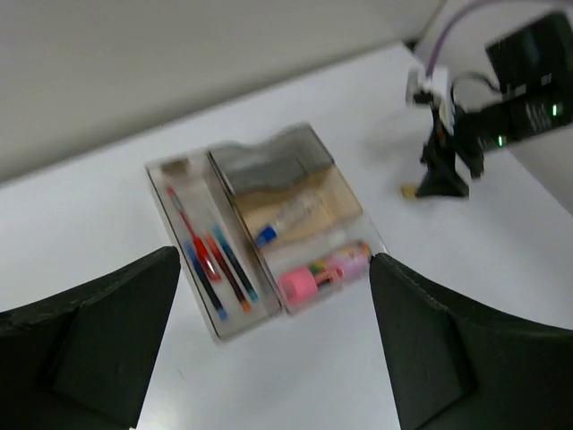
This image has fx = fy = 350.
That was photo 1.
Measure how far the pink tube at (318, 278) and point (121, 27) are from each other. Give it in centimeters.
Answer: 35.5 cm
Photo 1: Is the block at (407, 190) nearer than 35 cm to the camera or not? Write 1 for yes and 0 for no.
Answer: 0
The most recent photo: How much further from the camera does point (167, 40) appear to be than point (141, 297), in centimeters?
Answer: 30.3 cm
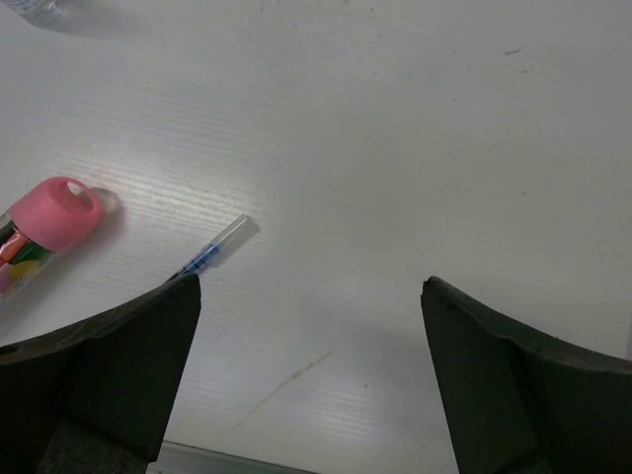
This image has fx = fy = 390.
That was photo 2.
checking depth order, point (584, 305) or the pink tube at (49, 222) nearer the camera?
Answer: The pink tube at (49, 222)
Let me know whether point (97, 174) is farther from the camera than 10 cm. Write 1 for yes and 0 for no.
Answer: 1
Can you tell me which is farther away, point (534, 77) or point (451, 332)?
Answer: Point (534, 77)
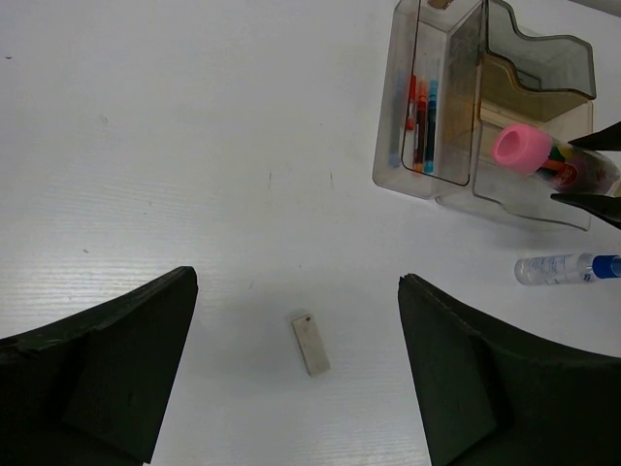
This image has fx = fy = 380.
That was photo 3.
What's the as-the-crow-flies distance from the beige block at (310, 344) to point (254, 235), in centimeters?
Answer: 11.4 cm
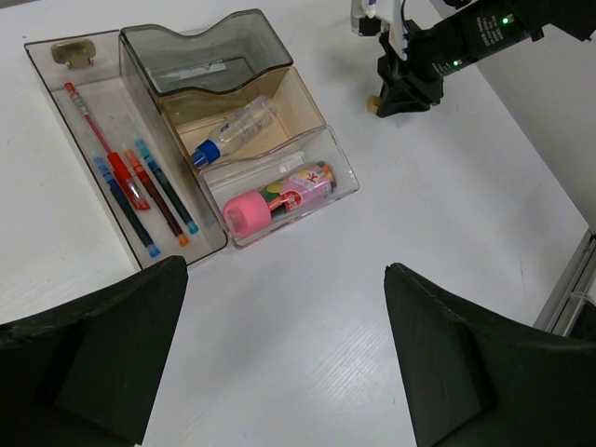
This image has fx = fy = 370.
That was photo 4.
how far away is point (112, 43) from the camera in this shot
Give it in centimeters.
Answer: 34.6 cm
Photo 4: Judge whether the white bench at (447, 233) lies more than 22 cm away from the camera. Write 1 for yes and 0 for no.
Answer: 1
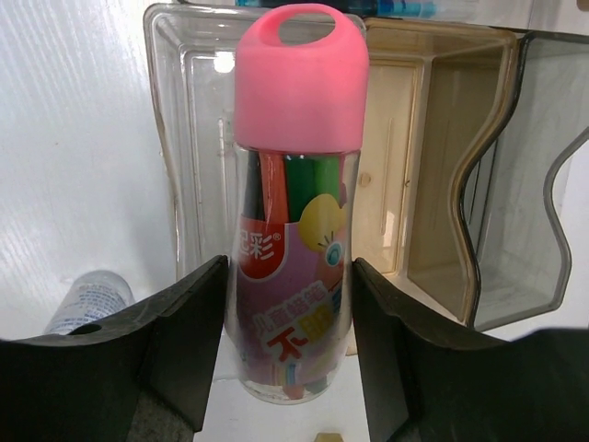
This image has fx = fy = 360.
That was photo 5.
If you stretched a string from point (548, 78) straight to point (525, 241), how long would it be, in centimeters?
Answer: 10.7 cm
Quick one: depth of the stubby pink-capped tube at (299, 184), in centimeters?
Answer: 10.6 cm
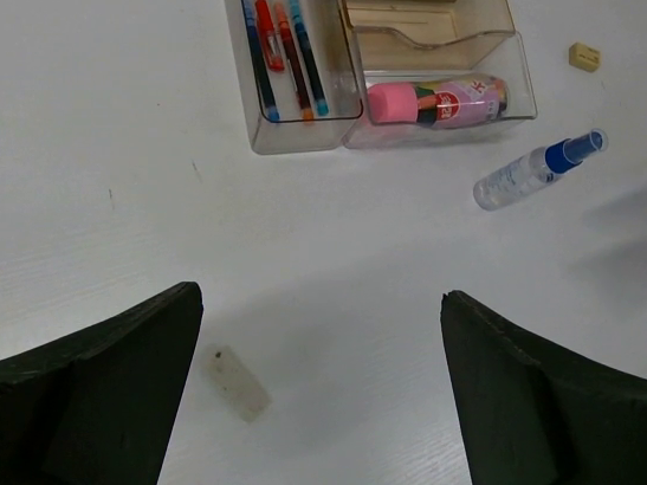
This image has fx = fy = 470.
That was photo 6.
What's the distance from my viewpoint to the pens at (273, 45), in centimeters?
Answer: 39.6 cm
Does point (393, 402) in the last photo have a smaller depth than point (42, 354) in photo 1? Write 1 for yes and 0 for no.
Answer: 0
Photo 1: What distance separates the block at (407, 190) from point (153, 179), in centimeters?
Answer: 39.5 cm
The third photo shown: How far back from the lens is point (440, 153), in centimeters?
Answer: 43.2 cm
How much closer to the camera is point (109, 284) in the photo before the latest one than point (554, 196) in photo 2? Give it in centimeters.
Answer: 8.3 cm
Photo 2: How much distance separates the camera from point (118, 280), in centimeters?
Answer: 27.8 cm
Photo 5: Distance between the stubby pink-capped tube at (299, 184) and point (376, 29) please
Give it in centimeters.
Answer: 8.8 cm
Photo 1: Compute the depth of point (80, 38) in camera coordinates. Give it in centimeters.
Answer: 35.0 cm
